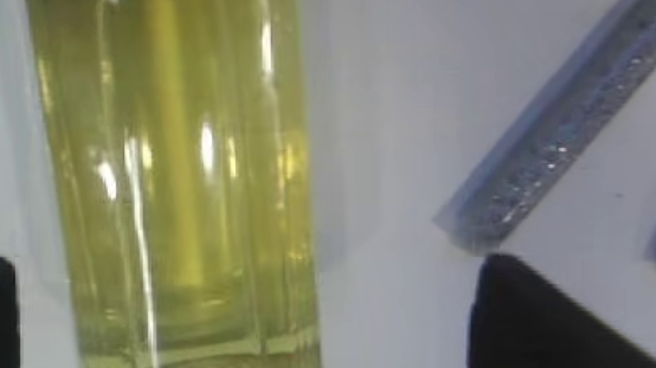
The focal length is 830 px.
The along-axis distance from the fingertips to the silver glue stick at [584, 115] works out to 12.4 cm.
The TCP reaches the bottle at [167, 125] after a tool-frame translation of 1.6 cm left, 0.4 cm up and 6.1 cm forward.
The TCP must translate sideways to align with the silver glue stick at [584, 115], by 10.0 cm right.
